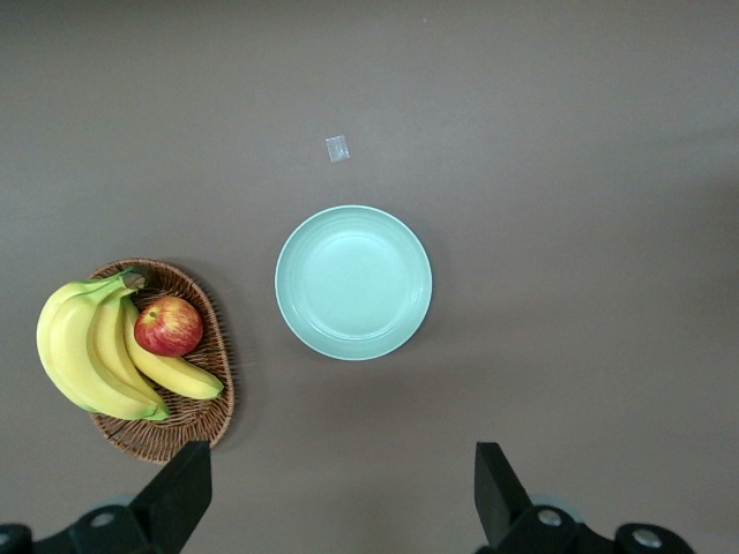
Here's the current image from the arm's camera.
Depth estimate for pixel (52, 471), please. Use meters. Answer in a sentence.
It's roughly 0.653m from the lens.

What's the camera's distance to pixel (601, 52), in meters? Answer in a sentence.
It's roughly 0.532m from the lens.

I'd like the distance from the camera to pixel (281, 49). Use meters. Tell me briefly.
About 0.553m from the camera.

